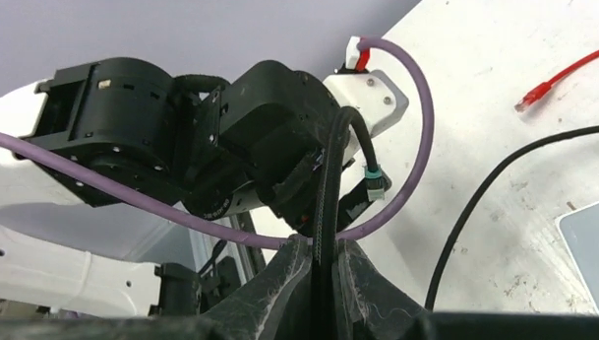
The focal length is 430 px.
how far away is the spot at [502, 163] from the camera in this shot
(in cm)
44.4 centimetres
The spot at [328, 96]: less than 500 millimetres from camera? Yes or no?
yes
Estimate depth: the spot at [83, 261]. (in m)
0.435 metres
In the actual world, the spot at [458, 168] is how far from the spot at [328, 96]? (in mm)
262 millimetres
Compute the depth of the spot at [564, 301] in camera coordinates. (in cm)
35.2 centimetres
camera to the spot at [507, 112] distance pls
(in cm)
47.0 centimetres
